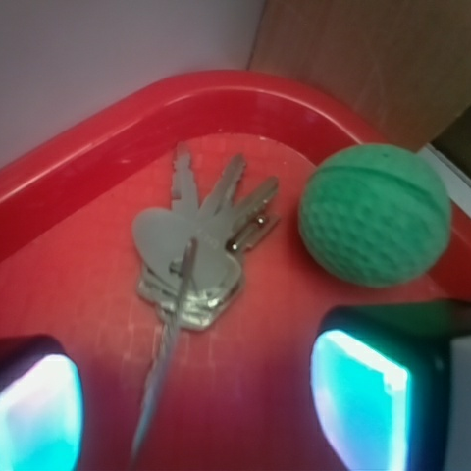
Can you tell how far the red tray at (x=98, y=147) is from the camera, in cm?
Roughly 10.2cm.
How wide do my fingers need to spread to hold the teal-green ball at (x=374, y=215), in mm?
Roughly 38mm.
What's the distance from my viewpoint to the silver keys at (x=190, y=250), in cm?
Roughly 10.1cm.
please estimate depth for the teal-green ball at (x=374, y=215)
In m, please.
Roughly 0.076m.
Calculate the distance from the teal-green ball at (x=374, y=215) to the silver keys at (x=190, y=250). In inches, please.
Roughly 2.0in.
